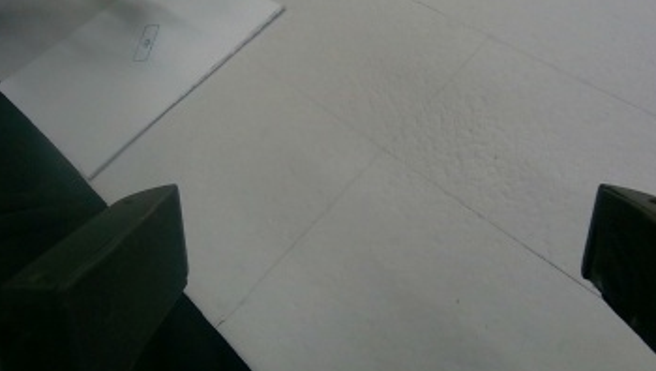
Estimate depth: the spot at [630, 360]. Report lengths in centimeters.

14cm

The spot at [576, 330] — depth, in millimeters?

151mm

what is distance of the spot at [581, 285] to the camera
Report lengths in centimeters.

16cm

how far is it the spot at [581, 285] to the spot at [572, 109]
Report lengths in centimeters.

9cm

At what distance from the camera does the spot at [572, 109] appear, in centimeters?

19cm

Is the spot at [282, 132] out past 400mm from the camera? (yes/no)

no

